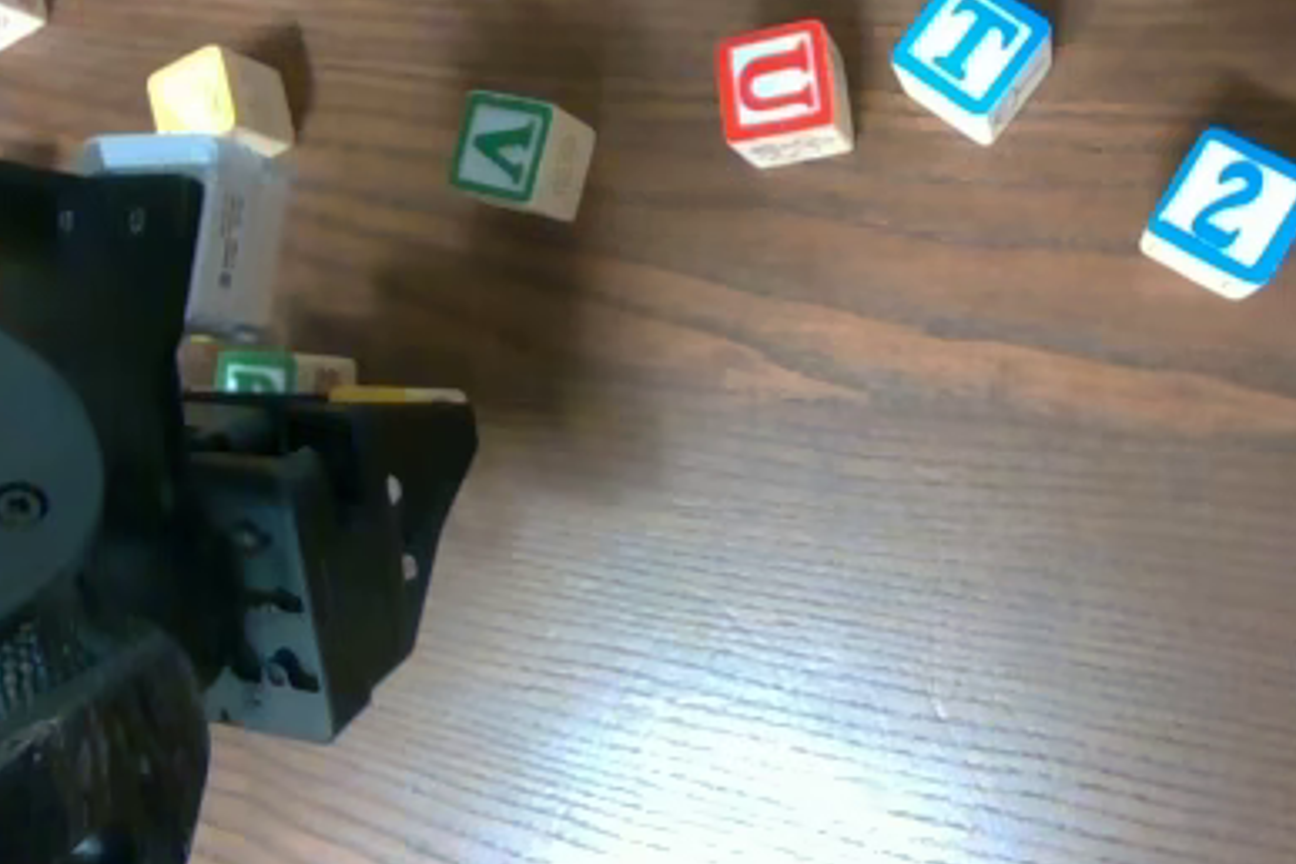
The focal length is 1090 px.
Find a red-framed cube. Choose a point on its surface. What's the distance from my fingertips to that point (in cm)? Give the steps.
Where the fingertips would meet: pixel (713, 698), depth ≈ 9.5 cm
Red-framed cube: pixel (781, 72), depth ≈ 29.0 cm
Forward = object depth − fingertip depth = 29.0 − 9.5 = 19.5 cm
Right of the fingertips ≈ 1.8 cm
Down from the fingertips ≈ -9.6 cm
Distance = √(forward² + right² + down²) = √(19.5² + 1.8² + (-9.6)²) = 21.8 cm
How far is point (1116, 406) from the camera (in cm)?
28.5
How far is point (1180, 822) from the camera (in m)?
0.270
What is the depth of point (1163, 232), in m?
0.257
